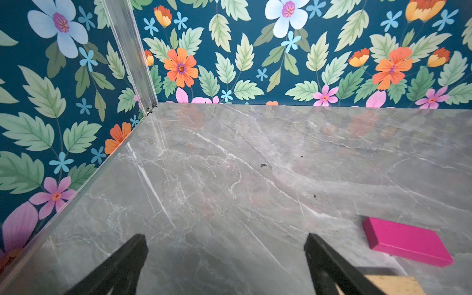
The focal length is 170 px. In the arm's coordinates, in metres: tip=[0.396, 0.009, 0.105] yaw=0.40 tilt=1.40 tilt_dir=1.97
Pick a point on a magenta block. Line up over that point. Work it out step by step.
Magenta block: at (408, 242)
Spot straight below the gripper: (232, 294)
Offset right in the image ~ 0.178 m
Offset up in the image ~ 0.033 m
Image right, in the arm's axes = (cos(yaw), sin(yaw)) = (cos(0.40), sin(0.40)) = (0.921, 0.389)
Image up, in the arm's axes = (-sin(yaw), cos(yaw)) = (-0.389, 0.921)
Move = offset right * image right + offset up * image up = 0.178 * (0.921, 0.389) + 0.033 * (-0.389, 0.921) = (0.151, 0.100) m
New position = tip + move = (0.396, 0.009) + (0.151, 0.100) = (0.547, 0.109) m
Length of the move = sqrt(0.151**2 + 0.100**2) = 0.181 m
Already lined up (within 0.02 m)? 0.181 >= 0.02, so no
